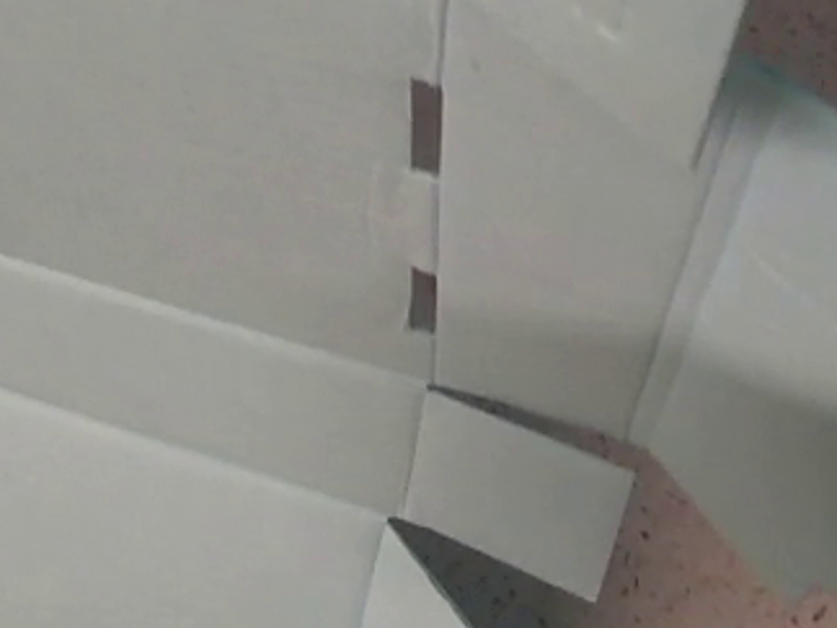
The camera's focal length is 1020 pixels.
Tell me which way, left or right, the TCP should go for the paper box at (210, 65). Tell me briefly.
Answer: That's left.
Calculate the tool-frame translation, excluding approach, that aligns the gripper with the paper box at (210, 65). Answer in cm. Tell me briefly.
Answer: Shift 3.9 centimetres left and 2.1 centimetres up.
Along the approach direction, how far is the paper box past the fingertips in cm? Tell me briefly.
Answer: The paper box: 8.0 centimetres.
